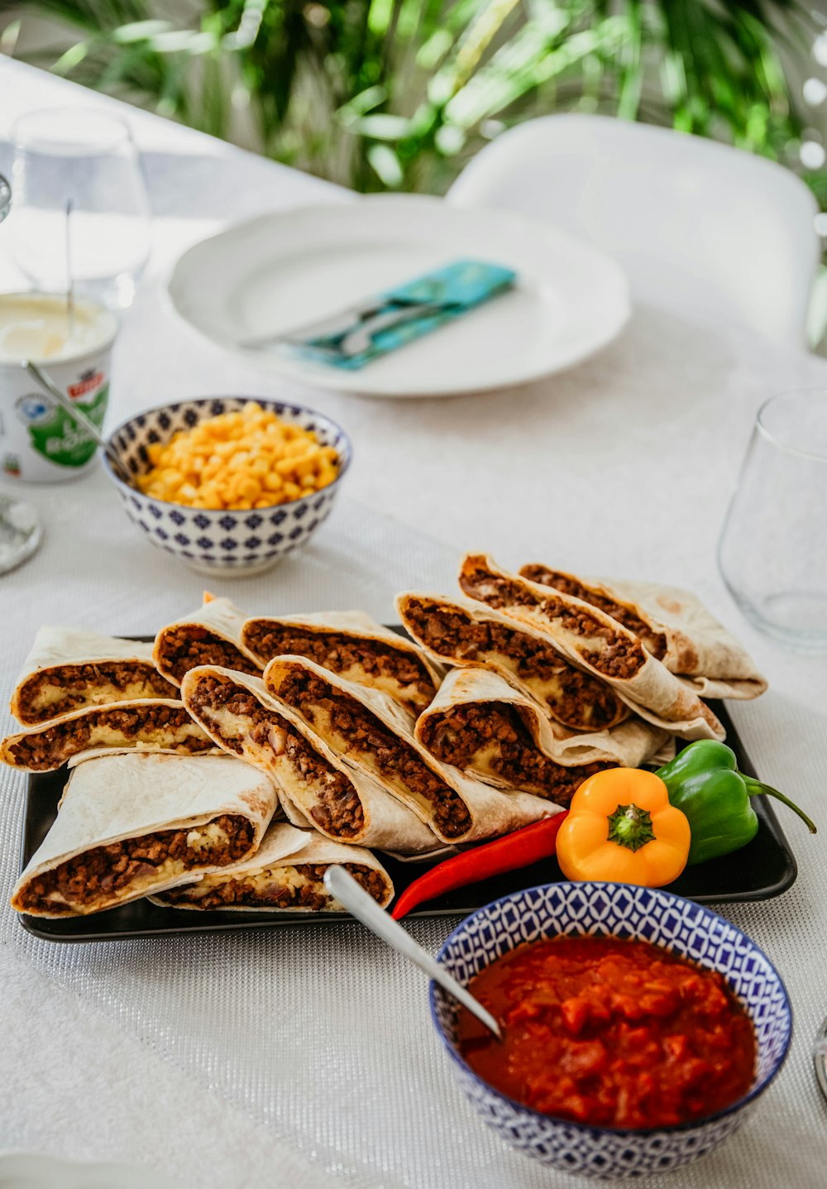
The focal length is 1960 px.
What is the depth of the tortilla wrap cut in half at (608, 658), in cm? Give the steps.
Endpoints: (466, 556), (723, 735)
Actual size: about 15.8 cm
Apparent size = sqrt((723 - 466)^2 + (735 - 556)^2) = 313 px
Depth = focal length * actual size / apparent size = 1960 * 15.8 / 313 = 98.9 cm
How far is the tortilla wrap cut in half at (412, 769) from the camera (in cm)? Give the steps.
Endpoints: (265, 670), (513, 830)
Actual size: about 14.3 cm
Apparent size = sqrt((513 - 265)^2 + (830 - 670)^2) = 295 px
Depth = focal length * actual size / apparent size = 1960 * 14.3 / 295 = 95.0 cm
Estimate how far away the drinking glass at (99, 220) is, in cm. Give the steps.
Endpoints: (103, 111), (104, 304)
Actual size: about 12.0 cm
Apparent size = sqrt((104 - 103)^2 + (304 - 111)^2) = 193 px
Depth = focal length * actual size / apparent size = 1960 * 12.0 / 193 = 121.9 cm
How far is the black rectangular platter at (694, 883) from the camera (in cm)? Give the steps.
Endpoints: (24, 844), (770, 800)
Actual size: about 35.3 cm
Apparent size = sqrt((770 - 24)^2 + (844 - 800)^2) = 747 px
Depth = focal length * actual size / apparent size = 1960 * 35.3 / 747 = 92.6 cm
